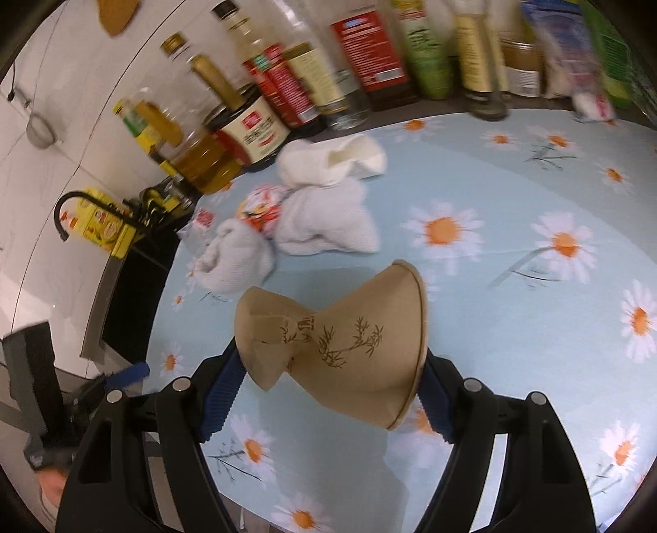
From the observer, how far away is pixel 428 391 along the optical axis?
0.272ft

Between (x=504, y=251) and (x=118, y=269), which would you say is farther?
(x=118, y=269)

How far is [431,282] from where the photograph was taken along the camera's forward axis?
0.553 feet

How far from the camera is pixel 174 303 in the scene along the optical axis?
0.317 meters

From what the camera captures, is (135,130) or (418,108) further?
(135,130)

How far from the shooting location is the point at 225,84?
9.02 inches

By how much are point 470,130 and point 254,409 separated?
34.7cm

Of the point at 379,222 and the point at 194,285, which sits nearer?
the point at 379,222

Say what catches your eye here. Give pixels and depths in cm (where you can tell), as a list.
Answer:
- daisy tablecloth [513,328]: 12.7 cm
- faucet [104,206]
- crushed brown paper cup [329,332]: 8.6 cm

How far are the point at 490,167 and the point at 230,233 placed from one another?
23.4 centimetres

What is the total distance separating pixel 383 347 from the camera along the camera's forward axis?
8.6 cm

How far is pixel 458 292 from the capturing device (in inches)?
6.13

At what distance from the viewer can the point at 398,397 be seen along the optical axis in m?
0.089

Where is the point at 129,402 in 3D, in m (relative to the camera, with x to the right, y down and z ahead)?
(-0.071, 0.047, 0.061)

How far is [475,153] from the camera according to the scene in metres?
0.193

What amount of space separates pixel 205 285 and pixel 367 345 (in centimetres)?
16.3

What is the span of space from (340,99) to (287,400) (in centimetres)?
32.2

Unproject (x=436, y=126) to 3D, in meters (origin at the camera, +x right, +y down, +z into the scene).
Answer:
(0.126, -0.165, 0.231)
